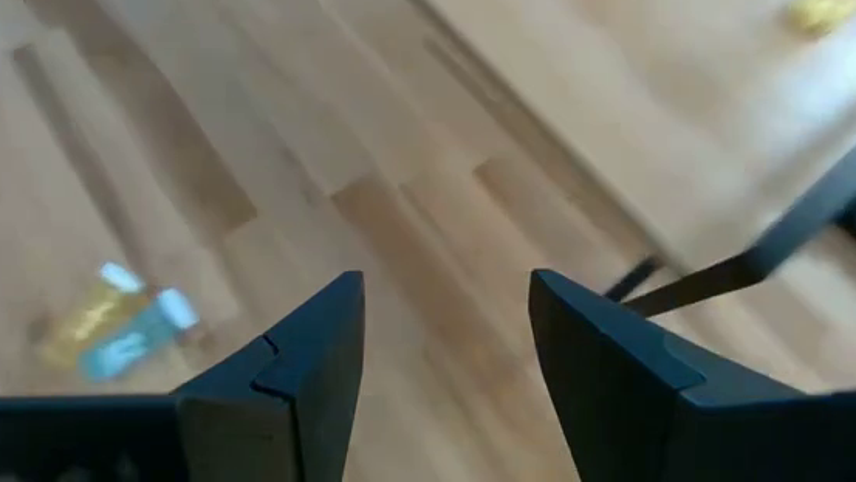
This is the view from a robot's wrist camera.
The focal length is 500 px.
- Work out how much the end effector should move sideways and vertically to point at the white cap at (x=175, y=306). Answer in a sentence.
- Move 160 millimetres to the left and 117 millimetres down to align with the white cap at (x=175, y=306).
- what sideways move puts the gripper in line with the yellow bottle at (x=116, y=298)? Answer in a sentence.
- That's 199 millimetres to the left.
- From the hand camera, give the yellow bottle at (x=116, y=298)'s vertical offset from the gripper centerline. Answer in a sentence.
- Move 114 millimetres down.
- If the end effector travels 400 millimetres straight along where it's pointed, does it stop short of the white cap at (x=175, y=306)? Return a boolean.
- False
